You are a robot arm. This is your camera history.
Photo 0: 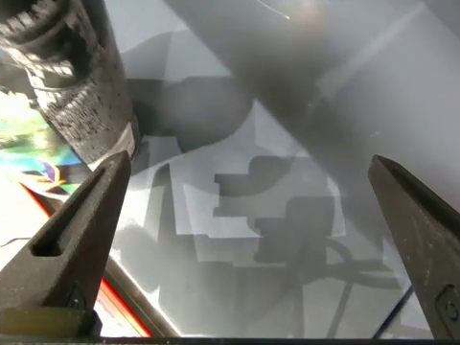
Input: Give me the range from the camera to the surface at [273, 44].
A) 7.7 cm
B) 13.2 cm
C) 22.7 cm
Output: C
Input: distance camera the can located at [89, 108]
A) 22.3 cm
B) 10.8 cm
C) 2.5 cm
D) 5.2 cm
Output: B
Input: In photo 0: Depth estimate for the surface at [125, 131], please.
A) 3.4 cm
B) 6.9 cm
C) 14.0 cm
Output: C
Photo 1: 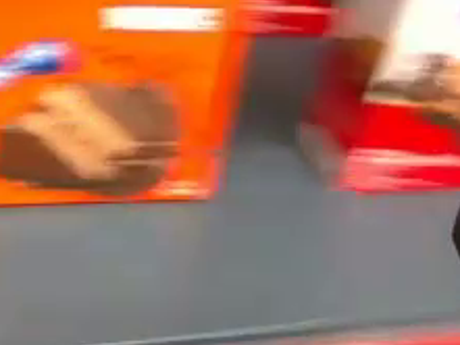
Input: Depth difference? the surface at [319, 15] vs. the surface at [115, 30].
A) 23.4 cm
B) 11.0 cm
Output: A
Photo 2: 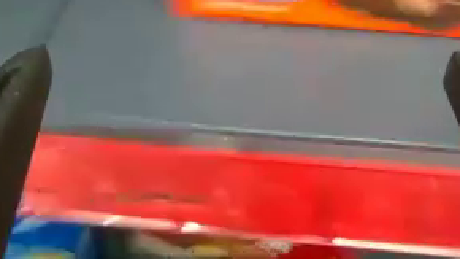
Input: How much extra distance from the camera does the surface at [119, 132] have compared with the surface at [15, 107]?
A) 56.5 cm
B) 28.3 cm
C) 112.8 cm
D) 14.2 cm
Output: D
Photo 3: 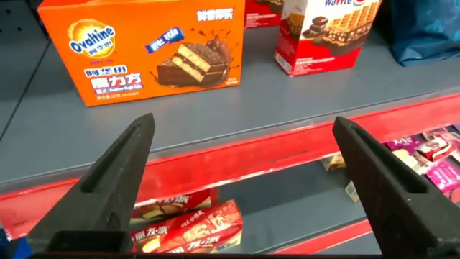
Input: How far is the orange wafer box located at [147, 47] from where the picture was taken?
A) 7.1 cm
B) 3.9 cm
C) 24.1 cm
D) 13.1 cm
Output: C
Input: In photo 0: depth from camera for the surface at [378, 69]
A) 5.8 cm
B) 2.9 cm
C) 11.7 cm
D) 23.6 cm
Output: D
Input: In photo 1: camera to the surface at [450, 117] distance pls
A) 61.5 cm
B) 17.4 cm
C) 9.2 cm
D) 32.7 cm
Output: D
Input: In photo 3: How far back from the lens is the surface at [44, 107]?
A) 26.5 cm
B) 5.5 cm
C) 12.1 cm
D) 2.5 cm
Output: A
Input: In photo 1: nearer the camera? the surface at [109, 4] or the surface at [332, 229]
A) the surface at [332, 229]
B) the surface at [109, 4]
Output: B
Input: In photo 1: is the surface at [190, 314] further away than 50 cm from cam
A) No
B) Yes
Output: A
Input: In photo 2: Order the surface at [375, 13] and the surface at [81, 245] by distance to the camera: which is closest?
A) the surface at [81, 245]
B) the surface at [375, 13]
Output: B
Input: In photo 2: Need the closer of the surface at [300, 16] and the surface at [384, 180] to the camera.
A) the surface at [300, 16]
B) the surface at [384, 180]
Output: B
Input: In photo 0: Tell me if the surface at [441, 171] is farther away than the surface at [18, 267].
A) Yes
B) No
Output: A
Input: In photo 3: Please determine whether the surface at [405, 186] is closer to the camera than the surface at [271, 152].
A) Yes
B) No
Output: A
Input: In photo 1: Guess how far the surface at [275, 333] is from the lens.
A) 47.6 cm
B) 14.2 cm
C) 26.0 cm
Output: C
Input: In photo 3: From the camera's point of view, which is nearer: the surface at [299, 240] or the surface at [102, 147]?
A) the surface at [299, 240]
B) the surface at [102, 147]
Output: B
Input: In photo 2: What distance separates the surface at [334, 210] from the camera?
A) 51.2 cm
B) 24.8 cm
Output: B
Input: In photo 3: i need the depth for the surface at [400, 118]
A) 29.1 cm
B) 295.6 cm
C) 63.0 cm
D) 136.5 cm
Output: A
